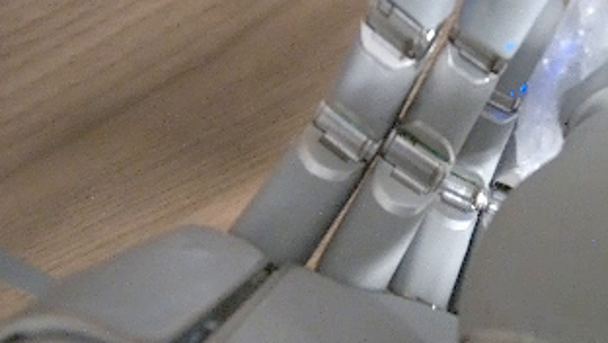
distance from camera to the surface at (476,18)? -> 0.084 m
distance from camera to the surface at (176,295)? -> 0.072 m
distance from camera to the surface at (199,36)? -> 0.225 m
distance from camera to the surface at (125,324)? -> 0.067 m
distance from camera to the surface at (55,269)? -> 0.302 m
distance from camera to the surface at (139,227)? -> 0.291 m
